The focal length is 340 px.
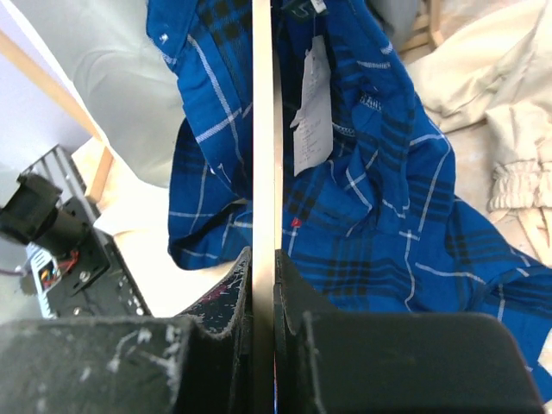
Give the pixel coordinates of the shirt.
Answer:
[371, 198]

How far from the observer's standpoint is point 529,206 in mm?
318

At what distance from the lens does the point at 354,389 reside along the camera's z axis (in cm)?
3.0

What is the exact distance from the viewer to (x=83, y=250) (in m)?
0.52

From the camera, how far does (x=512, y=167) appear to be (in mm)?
325

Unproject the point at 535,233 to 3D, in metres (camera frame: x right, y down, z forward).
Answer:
(0.248, 0.022, 0.320)

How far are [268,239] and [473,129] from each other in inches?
15.67

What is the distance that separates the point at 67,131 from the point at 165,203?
0.39 meters

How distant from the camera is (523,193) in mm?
320

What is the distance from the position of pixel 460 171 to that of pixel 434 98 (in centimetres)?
9.5

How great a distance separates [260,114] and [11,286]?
612mm

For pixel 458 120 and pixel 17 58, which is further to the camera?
pixel 17 58

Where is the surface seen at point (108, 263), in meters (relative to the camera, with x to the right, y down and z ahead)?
(-0.244, 0.078, 0.489)

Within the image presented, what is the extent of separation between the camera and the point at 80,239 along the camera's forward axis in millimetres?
522

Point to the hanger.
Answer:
(263, 129)

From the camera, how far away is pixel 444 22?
20.50 inches

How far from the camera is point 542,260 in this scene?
306mm

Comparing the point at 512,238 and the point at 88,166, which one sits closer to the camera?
the point at 512,238

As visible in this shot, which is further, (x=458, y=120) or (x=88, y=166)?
(x=88, y=166)
